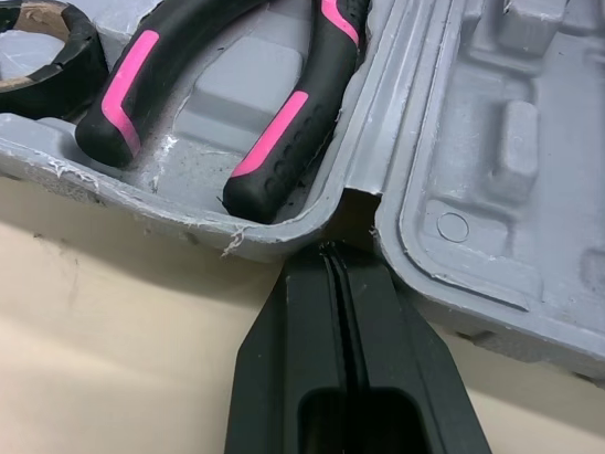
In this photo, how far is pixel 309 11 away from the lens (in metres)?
0.131

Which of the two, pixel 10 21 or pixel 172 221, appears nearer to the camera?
pixel 172 221

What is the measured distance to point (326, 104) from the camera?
10.0cm

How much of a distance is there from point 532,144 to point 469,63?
0.033m

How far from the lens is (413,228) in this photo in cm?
8.3

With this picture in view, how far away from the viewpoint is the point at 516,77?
0.120 m

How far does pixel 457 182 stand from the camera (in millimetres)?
100

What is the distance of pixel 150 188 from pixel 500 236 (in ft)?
0.262

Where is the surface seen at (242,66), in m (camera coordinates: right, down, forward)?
(-0.016, -0.042, 0.114)

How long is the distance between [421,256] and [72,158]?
0.075m

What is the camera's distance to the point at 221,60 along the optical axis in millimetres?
115

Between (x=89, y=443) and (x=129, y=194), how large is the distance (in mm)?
50

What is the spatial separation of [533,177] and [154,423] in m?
0.099

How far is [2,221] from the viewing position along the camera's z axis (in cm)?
10.6

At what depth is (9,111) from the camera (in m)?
0.097

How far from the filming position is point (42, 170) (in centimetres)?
8.6

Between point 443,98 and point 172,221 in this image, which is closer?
point 172,221

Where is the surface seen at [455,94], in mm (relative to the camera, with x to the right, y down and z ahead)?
(41, -36, 116)

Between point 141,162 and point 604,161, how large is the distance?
0.112 metres

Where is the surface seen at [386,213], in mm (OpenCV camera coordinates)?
(16, -3, 85)
